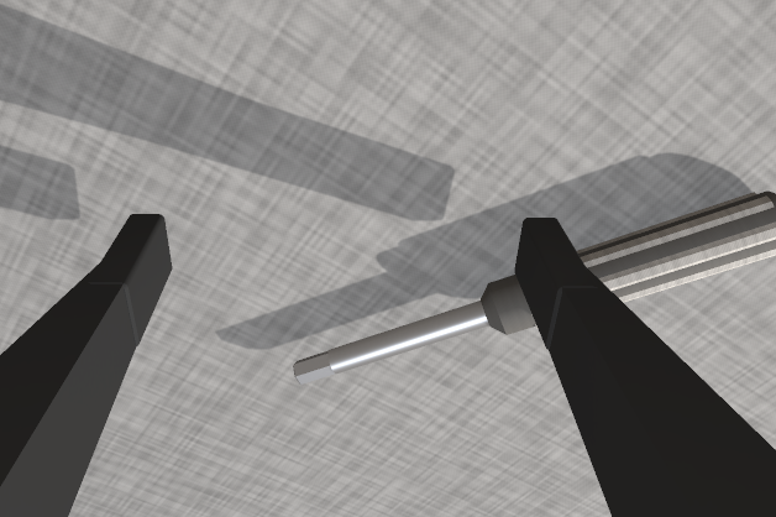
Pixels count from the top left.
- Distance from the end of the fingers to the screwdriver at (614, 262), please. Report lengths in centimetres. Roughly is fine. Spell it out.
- Six centimetres
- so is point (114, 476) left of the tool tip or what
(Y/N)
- Y
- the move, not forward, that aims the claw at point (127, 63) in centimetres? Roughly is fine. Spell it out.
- Left: four centimetres; up: four centimetres
